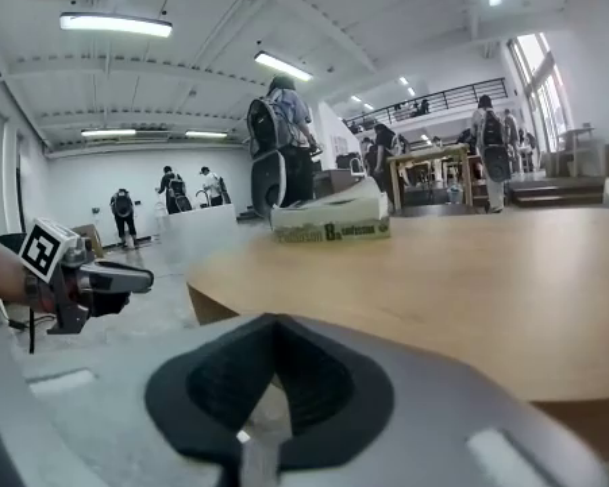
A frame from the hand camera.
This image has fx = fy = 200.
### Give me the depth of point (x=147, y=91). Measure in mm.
2396 mm.

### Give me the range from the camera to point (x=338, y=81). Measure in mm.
3528 mm.

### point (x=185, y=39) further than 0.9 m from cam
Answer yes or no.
Yes.

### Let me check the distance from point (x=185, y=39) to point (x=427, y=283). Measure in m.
3.497 m.

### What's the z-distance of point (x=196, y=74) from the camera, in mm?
2361 mm.

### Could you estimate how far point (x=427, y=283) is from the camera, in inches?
8.0 in.

